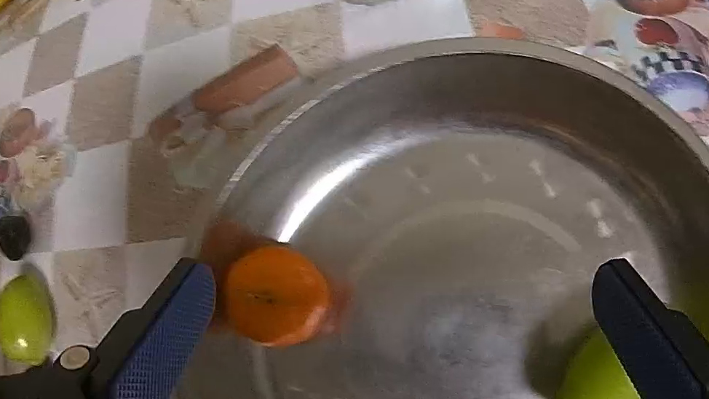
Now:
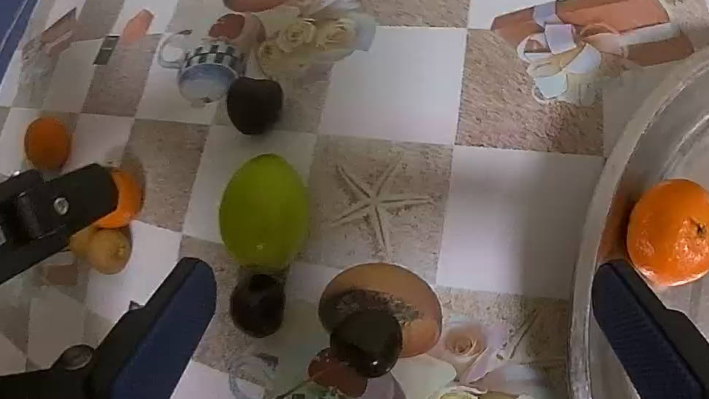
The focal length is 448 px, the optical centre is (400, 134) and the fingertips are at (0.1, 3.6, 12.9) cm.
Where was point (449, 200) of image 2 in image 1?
[127, 290]
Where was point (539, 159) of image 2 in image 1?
[182, 244]
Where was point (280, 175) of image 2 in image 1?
[21, 291]
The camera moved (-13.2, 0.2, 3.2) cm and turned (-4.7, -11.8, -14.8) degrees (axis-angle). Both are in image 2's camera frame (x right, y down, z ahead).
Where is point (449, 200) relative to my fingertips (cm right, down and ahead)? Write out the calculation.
In image 1: (127, 290)
Lens distortion: too large to triangulate
Depth ≈ 18.7 cm
Right of the camera = (x − centre x) × depth ÷ focal length = (449 − 400) × 18.7 ÷ 448 = 2.0 cm
Down from the camera = (y − centre y) × depth ÷ focal length = (200 − 134) × 18.7 ÷ 448 = 2.8 cm
From the fingertips = (right, down, depth) − fingertips = (2.0, 2.8, 18.7) − (0.1, 3.6, 12.9) = (1.9, -0.8, 5.8) cm
Is that point where the fingertips would close? no
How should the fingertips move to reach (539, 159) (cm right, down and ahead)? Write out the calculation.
In image 1: (182, 244)
Lens distortion: too large to triangulate
Depth ≈ 18.5 cm
Right of the camera ≈ 6.0 cm
Down from the camera ≈ 1.1 cm
From the fingertips = (right, down, depth) − fingertips = (6.0, 1.1, 18.5) − (0.1, 3.6, 12.9) = (5.9, -2.5, 5.6) cm
Is that point where the fingertips would close? no
